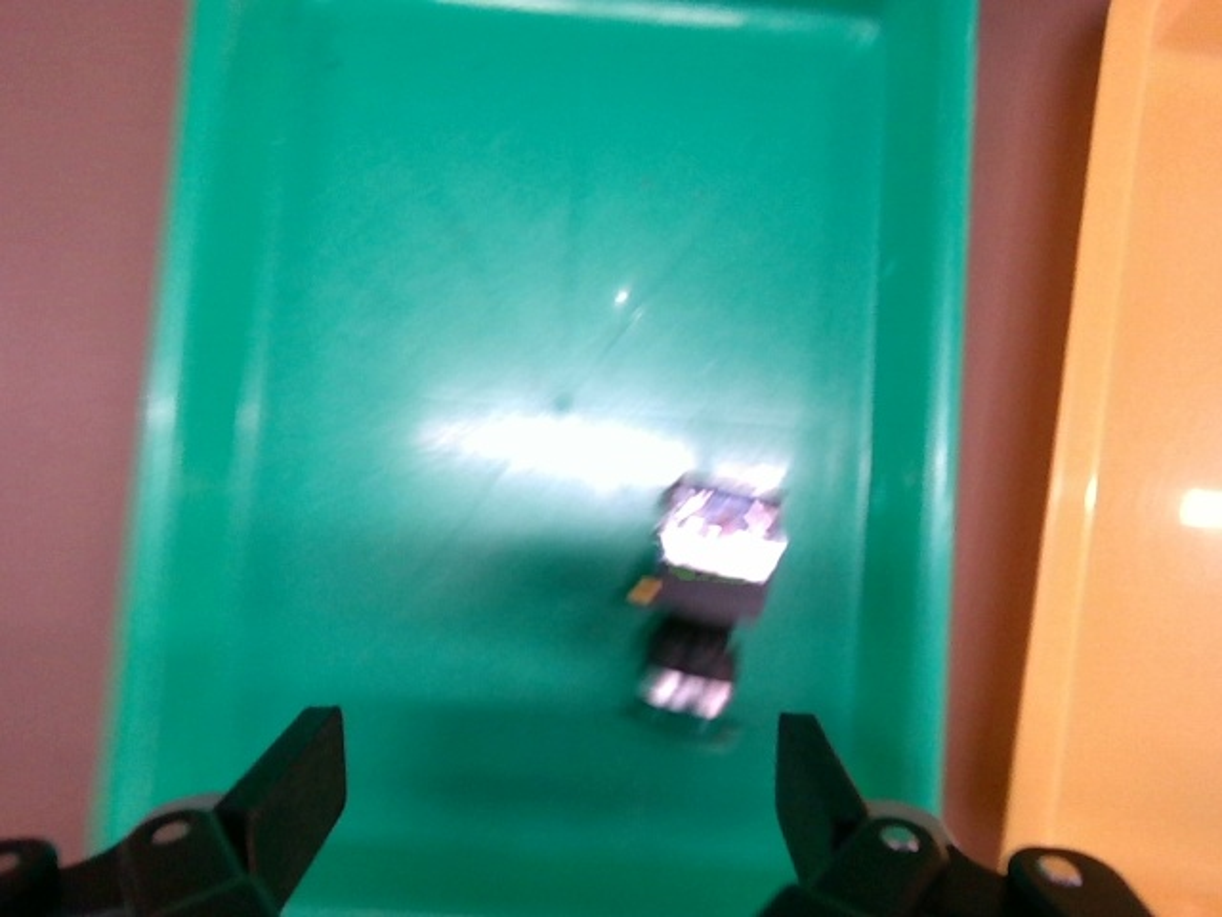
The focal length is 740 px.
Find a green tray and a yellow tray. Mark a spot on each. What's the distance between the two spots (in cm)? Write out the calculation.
Green tray: pixel (516, 262), depth ≈ 25.3 cm
Yellow tray: pixel (1117, 759), depth ≈ 24.7 cm
Difference in the image plane ≈ 26.5 cm
Depth difference = 25.3 − 24.7 = 0.6 cm
Distance = √(difference in the image plane² + depth difference²) = √(26.5² + 0.6²) = 26.5 cm
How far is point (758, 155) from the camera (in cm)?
25.9
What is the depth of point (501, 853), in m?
0.239
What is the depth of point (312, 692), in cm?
24.3
